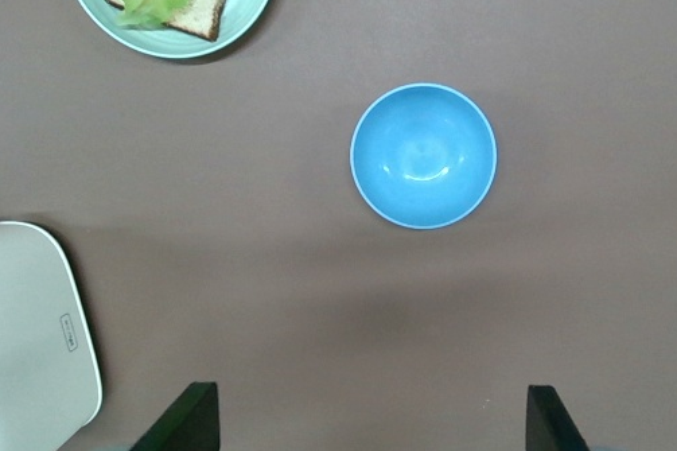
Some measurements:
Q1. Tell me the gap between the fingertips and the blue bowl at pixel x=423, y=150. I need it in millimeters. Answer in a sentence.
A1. I'd put it at 377 mm.

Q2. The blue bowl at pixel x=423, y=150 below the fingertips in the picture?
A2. No.

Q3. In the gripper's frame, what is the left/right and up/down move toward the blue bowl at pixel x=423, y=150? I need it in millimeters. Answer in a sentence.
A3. Move the gripper 25 mm to the right and 80 mm up.

